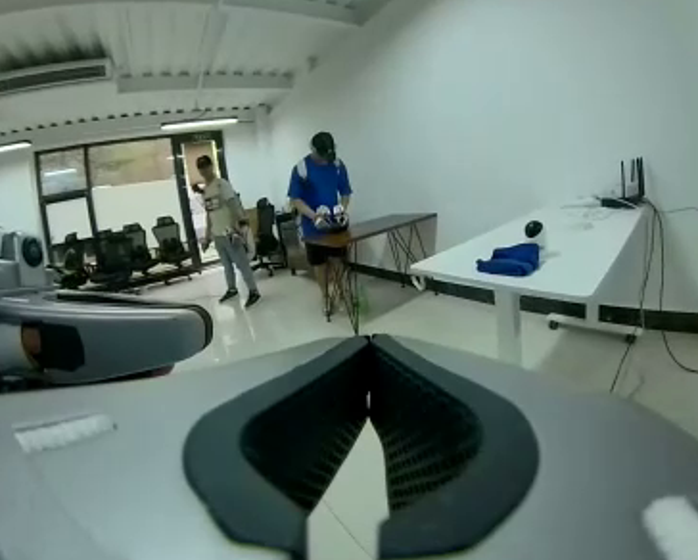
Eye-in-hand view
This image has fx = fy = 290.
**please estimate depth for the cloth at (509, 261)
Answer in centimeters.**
approx. 70.0cm

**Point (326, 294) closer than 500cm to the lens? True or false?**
true

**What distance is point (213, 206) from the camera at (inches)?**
approx. 109.6in

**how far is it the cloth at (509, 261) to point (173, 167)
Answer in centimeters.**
approx. 511.2cm

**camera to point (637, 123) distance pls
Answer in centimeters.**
approx. 84.2cm

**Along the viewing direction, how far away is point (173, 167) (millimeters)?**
approx. 4178mm

